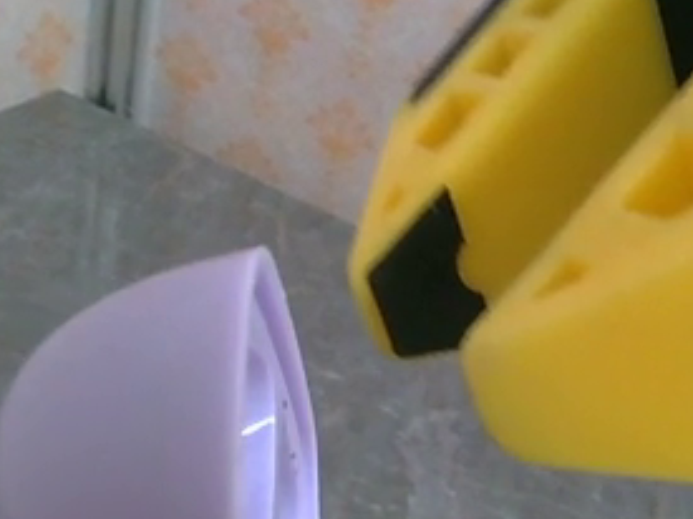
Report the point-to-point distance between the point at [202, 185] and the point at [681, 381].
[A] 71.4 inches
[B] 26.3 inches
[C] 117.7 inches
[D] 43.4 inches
B
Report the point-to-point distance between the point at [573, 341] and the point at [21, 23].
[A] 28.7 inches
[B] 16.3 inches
A
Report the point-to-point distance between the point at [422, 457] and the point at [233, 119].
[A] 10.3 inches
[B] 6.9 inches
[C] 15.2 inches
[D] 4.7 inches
C
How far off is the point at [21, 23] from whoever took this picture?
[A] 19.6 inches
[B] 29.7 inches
B
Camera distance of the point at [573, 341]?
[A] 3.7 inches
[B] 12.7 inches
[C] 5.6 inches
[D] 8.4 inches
A
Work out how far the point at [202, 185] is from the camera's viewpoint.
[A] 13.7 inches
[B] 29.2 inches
B
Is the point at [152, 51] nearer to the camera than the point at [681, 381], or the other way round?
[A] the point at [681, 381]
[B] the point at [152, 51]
A
